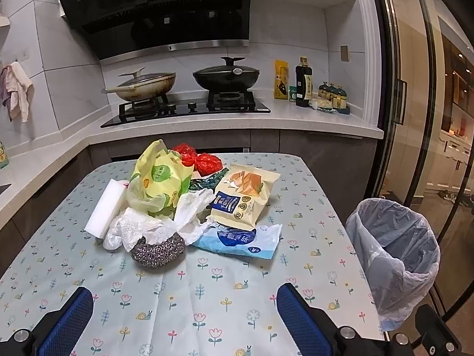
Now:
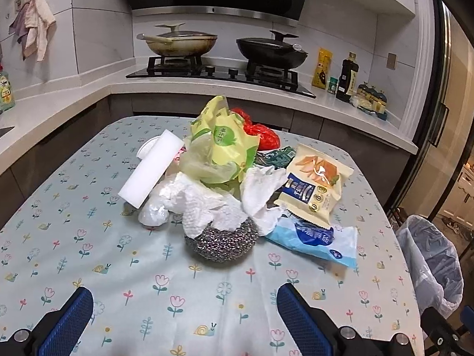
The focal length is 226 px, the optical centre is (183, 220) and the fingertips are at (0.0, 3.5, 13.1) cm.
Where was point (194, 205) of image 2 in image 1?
[127, 229]
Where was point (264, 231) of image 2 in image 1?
[189, 241]
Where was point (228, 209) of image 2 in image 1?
[162, 229]
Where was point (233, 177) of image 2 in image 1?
[167, 205]
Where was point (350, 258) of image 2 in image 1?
[269, 251]
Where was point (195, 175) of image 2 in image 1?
[140, 208]
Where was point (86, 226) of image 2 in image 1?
[69, 256]
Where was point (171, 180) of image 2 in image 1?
[122, 214]
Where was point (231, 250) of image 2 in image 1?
[158, 258]
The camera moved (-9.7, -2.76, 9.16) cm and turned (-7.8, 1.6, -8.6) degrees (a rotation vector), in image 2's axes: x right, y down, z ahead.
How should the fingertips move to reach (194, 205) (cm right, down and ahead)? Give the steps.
Match in image 1: (127, 229)
Lens distortion: small
With the camera's turn undone = (127, 229) rotated by (7.8, -1.6, 8.6) degrees = (121, 189)
Shift in x = 121 - 194 = -73 px
Pixels from centre = 121 - 183 = -62 px
Depth = (focal length * move right - pixels from centre * move ahead) / shift = (226 * (-9.7) - (-62) * 9.16) / (-73) = (-2192.2 - (-567.92)) / (-73) = -1624.28 / (-73) = 22.3 cm
Right of the camera = (x - centre x) * depth / focal length = (194 - 183) * 22.3 / 226 = 1.1 cm
Down from the camera = (y - centre y) * depth / focal length = (205 - 220) * 22.3 / 226 = -1.5 cm
Offset = (right, down, depth) - fingertips = (1.1, -1.5, 22.3) - (0.0, 3.5, 13.1) = (1.1, -5.0, 9.2) cm
Between the fingers? no
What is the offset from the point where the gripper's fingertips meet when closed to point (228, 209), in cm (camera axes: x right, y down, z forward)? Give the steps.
Match in image 1: (162, 229)
Lens distortion: small
With the camera's turn undone = (162, 229) rotated by (7.8, -1.6, 8.6) degrees = (157, 195)
Shift in x = 157 - 228 = -71 px
Pixels from centre = 157 - 183 = -26 px
Depth = (focal length * move right - pixels from centre * move ahead) / shift = (226 * (-9.7) - (-26) * 9.16) / (-71) = (-2192.2 - (-238.16)) / (-71) = -1954.04 / (-71) = 27.5 cm
Right of the camera = (x - centre x) * depth / focal length = (228 - 183) * 27.5 / 226 = 5.5 cm
Down from the camera = (y - centre y) * depth / focal length = (209 - 220) * 27.5 / 226 = -1.3 cm
Offset = (right, down, depth) - fingertips = (5.5, -1.3, 27.5) - (0.0, 3.5, 13.1) = (5.5, -4.8, 14.4) cm
Between the fingers? no
